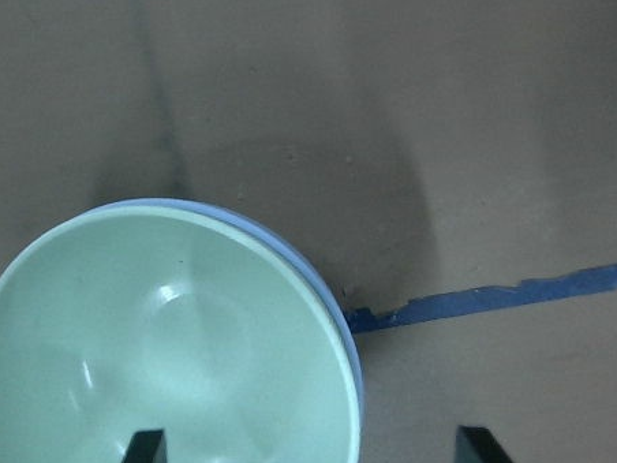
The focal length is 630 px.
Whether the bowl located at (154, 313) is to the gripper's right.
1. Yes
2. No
2
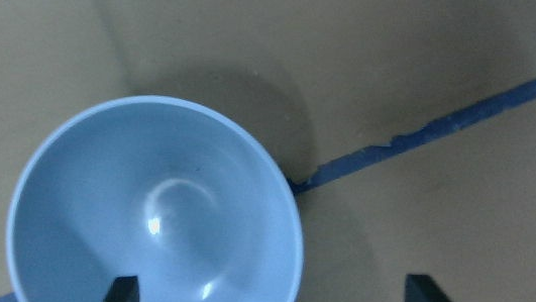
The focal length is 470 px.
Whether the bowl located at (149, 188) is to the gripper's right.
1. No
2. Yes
1
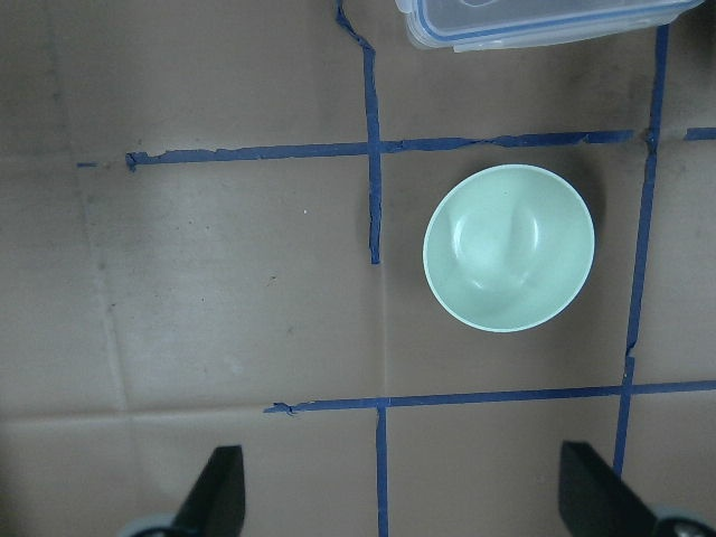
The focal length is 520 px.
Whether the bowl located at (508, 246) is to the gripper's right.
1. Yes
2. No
1
